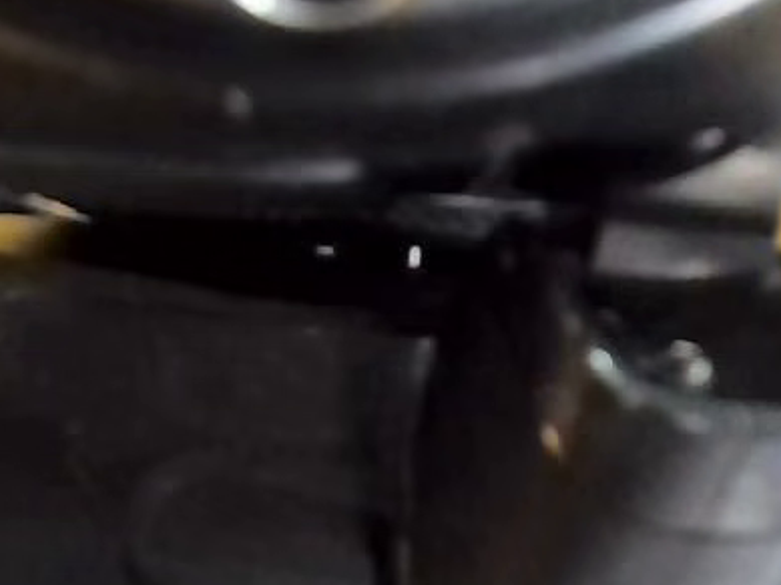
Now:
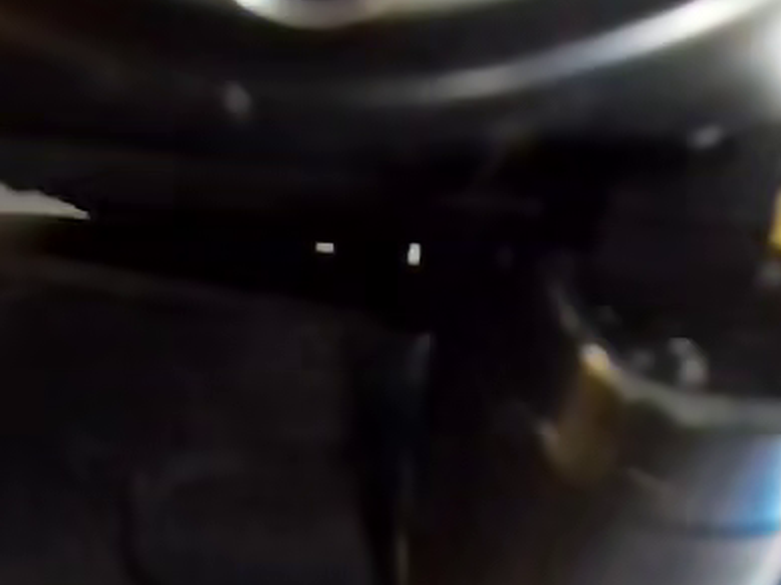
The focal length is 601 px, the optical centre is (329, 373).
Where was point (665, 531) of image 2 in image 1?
on the gripper
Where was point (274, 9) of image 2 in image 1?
moved
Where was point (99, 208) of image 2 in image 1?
on the gripper
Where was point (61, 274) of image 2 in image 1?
on the gripper
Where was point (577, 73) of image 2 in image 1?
on the gripper
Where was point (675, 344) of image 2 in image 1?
on the gripper
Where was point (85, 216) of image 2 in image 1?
on the gripper
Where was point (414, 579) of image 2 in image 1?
on the gripper
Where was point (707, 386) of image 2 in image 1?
on the gripper
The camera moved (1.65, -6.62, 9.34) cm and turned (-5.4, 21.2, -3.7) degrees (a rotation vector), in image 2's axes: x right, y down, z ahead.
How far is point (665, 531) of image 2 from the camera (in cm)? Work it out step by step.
Match in image 1: it moves with the camera, so can't triangulate
Depth ≈ 4.7 cm
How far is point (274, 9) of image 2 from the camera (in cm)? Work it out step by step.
Match in image 1: it moved, so can't triangulate
Depth ≈ 4.9 cm
